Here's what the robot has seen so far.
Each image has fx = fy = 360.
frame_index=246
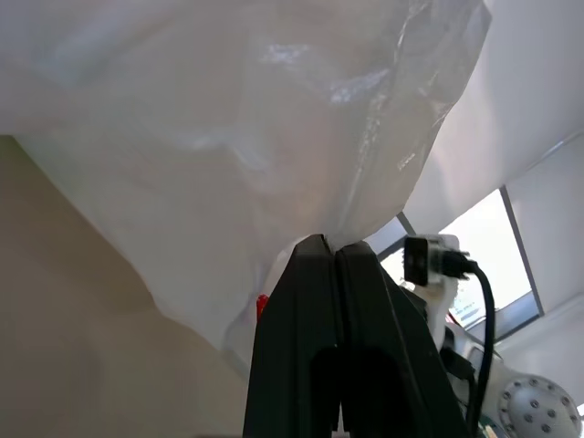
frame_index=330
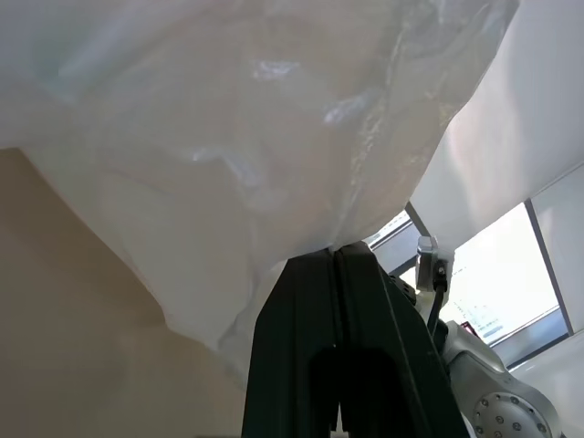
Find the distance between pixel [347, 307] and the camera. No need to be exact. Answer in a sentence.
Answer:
Relative to the camera, pixel [347, 307] sits at a depth of 7 cm.
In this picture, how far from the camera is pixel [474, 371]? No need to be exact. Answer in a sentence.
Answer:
The distance between the camera and pixel [474, 371] comes out to 29 cm.
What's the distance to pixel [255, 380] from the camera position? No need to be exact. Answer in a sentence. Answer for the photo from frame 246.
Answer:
Relative to the camera, pixel [255, 380] sits at a depth of 6 cm.
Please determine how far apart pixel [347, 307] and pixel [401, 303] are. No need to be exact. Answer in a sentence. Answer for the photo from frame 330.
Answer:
Measured point to point, pixel [347, 307] and pixel [401, 303] are 1 cm apart.
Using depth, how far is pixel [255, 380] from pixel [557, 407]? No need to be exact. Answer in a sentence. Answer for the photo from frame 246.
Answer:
The actual distance between pixel [255, 380] and pixel [557, 407] is close to 33 cm.
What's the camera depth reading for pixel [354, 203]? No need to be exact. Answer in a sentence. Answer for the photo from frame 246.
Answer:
By my estimate, pixel [354, 203] is 9 cm from the camera.
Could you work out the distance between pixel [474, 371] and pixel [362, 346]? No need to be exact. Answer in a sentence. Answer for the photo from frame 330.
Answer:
The 3D distance between pixel [474, 371] and pixel [362, 346] comes to 28 cm.
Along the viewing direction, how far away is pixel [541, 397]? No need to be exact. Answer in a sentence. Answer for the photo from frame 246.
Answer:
Along the camera's viewing axis, pixel [541, 397] is 29 cm out.
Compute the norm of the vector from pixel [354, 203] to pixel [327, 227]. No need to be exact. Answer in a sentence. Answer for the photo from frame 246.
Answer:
distance from pixel [354, 203] to pixel [327, 227] is roughly 1 cm
